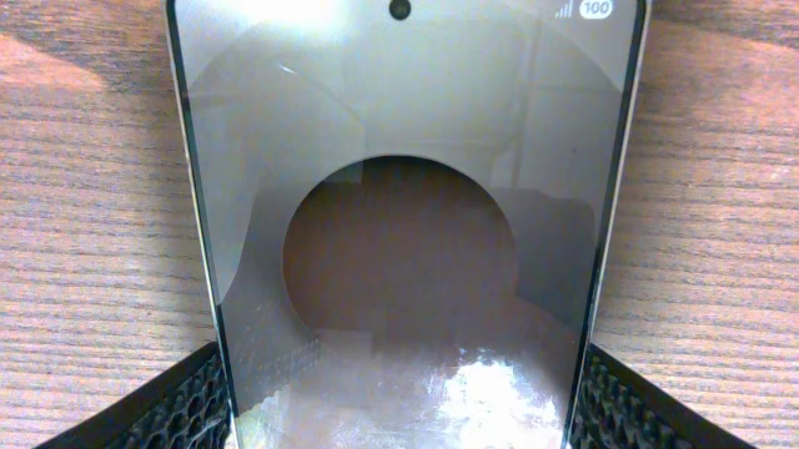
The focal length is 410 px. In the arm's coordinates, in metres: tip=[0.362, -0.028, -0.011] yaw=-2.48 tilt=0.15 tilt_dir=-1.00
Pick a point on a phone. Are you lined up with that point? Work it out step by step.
Phone: at (406, 125)
Where the gripper would land: (398, 368)
Error right in the image: about 0.002 m
Error up in the image: about 0.056 m
Image right, in the arm's axes = (cos(yaw), sin(yaw)) = (cos(-2.48), sin(-2.48)) = (-0.789, -0.614)
Image up, in the arm's axes = (-sin(yaw), cos(yaw)) = (0.614, -0.789)
Move = error right * image right + error up * image up = 0.002 * (-0.789, -0.614) + 0.056 * (0.614, -0.789) = (0.033, -0.045) m
Goal = tip + move = (0.362, -0.028) + (0.033, -0.045) = (0.395, -0.073) m
Length of the move = sqrt(0.033^2 + (-0.045)^2) = 0.056 m
Lined up (within 0.02 m)? 0.056 >= 0.02, so no
